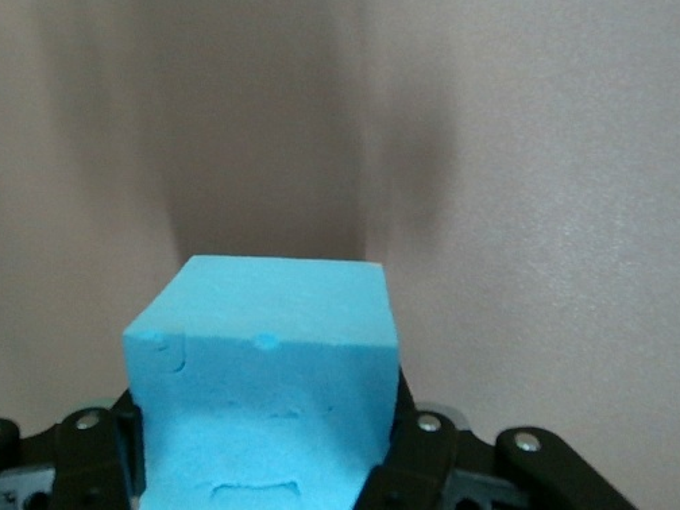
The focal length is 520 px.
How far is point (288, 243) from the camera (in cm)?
19.5
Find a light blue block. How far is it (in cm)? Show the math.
Pixel: (262, 360)
Edge pixels: (130, 383), (395, 383)
Size in the image = 395 - 130 = 265 px
Physical size ≈ 6.0 cm
Distance = focal length · physical size / size in the image = 520 · 6.0 / 265 = 11.8 cm
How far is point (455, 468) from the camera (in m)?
0.10
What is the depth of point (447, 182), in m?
0.18
